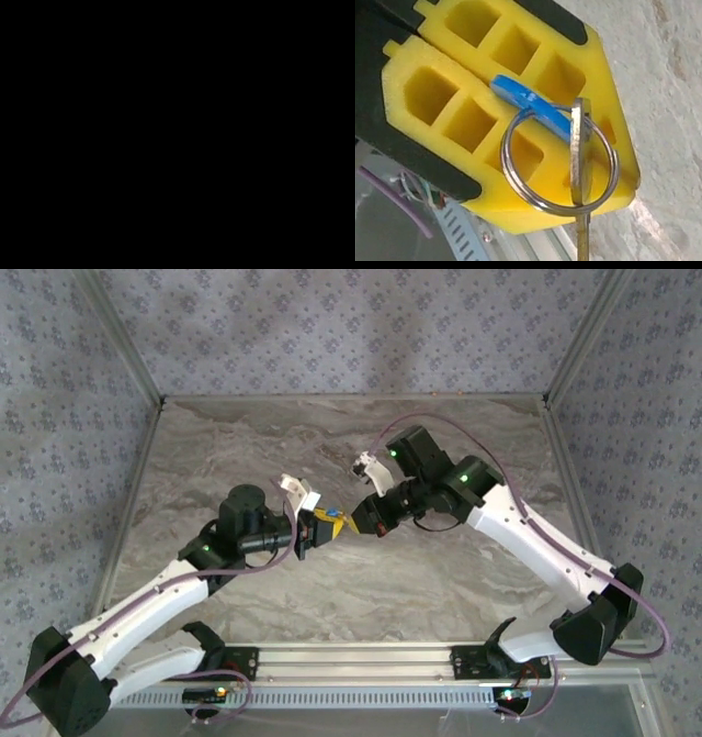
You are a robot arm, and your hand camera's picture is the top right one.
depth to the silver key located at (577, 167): 9 cm
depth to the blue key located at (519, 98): 10 cm
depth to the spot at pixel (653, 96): 36 cm
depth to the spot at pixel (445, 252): 50 cm
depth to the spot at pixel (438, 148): 10 cm
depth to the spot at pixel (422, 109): 11 cm
